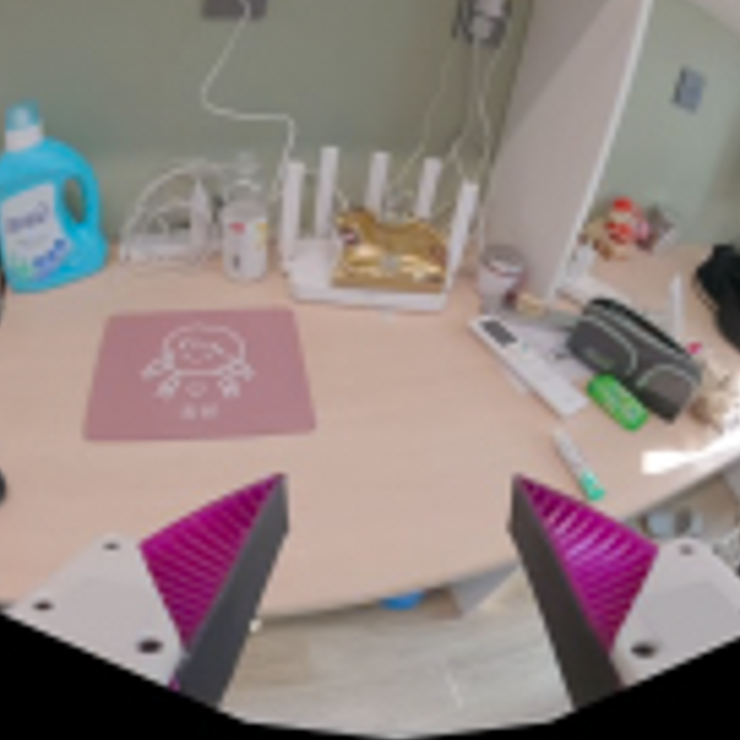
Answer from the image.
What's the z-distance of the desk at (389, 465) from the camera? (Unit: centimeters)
About 48.9 centimeters.
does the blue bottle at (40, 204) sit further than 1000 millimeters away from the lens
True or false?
False
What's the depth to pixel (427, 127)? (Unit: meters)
Depth: 0.697 meters.
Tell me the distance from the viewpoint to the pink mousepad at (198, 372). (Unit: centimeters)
About 53.7 centimeters from the camera.
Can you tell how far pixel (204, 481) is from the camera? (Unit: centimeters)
About 43.9 centimeters from the camera.
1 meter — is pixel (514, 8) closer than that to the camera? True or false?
True
